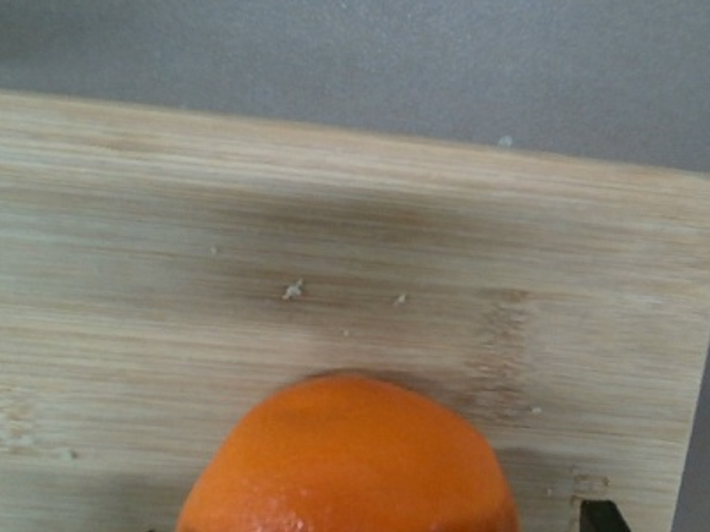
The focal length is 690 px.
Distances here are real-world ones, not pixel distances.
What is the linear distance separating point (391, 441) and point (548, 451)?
0.194ft

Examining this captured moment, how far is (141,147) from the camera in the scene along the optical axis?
16.8cm

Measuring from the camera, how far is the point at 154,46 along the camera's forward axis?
0.581 feet

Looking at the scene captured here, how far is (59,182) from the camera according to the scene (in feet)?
0.557

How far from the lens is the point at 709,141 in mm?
177

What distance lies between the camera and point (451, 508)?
0.450 feet

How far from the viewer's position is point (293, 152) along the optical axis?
16.7 cm

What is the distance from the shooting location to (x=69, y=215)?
0.562ft

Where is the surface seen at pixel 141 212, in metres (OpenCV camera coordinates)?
(-0.051, -0.013, 0.171)

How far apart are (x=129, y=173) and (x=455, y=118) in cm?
8.2

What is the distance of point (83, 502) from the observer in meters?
0.186

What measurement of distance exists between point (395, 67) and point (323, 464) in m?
0.100

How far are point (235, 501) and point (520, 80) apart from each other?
0.403 feet

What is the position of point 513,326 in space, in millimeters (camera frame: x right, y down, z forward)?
(41, 16, 174)

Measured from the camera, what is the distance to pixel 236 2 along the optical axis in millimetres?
174

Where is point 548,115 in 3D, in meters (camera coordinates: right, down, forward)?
(0.052, -0.040, 0.177)

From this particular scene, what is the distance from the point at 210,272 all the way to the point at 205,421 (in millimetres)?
40

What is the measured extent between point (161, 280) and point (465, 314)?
0.251ft
